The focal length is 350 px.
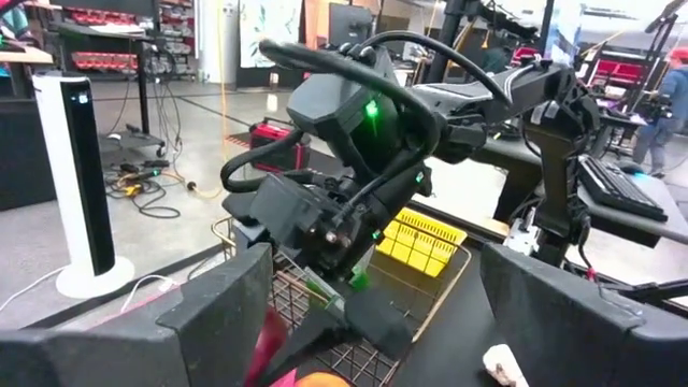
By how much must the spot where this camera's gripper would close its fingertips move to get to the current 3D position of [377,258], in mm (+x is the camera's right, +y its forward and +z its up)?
(47, 535, -95)

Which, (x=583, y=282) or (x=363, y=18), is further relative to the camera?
(x=363, y=18)

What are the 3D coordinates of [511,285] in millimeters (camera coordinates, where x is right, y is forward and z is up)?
(42, 89, -23)

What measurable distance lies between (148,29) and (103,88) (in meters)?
1.91

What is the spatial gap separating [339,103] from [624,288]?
68.2 centimetres

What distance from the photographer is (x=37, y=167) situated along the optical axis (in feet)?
6.97

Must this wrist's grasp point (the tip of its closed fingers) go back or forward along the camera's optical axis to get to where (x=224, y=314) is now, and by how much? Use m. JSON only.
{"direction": "back", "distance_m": 0.037}

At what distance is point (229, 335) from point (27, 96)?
2952mm

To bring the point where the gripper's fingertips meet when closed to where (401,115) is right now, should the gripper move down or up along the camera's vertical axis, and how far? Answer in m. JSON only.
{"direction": "up", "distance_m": 0.077}

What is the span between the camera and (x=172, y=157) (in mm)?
3067

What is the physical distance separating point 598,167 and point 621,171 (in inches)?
5.49

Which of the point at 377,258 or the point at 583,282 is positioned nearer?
the point at 583,282

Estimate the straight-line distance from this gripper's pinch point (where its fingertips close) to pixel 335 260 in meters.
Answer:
0.14

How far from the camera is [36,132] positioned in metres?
2.07

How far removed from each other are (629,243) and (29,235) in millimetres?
2648

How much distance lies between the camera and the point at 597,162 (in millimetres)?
1167

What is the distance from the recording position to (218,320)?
2.77 inches

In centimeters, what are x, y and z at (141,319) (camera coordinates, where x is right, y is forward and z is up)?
(-3.6, 6.0, -2.2)

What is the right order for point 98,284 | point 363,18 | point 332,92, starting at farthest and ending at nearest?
point 363,18
point 98,284
point 332,92

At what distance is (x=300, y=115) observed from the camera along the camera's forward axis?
23.0cm

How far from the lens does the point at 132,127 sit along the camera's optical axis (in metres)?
3.26

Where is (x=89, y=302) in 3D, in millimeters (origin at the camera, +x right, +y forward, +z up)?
(-1103, 1477, -453)

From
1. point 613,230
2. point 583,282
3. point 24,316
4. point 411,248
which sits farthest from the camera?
point 24,316

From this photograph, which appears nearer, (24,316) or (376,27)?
(24,316)

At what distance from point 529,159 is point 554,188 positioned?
0.43m

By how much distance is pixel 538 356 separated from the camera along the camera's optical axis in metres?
0.08

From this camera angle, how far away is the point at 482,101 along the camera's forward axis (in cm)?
30.6
